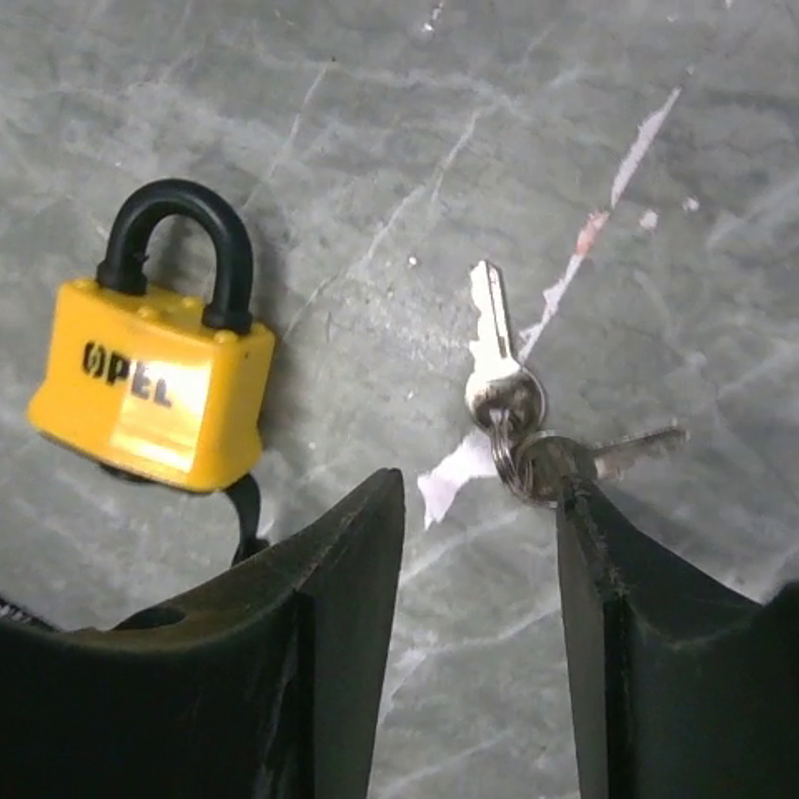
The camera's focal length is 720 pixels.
For this frame, decide whether the end effector is aligned with the yellow padlock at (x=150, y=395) to within 1.3 inches.
1. Yes
2. No
2
I need to line up with the key at (x=551, y=458). How far sideways?
Right: 0.6 inches.
I need the approach-axis distance from the fingertips to the key at (x=551, y=458).
0.6 inches.
The black shackle, left of the hand or right of it?
1. left
2. right
1
Estimate the distance from the camera to the yellow padlock.
1. 6.1 inches
2. 3.7 inches
1
What forward advance puts the fingertips level with the black shackle?
1. 0.9 inches
2. 8.9 inches
3. 4.1 inches
4. 1.9 inches
4
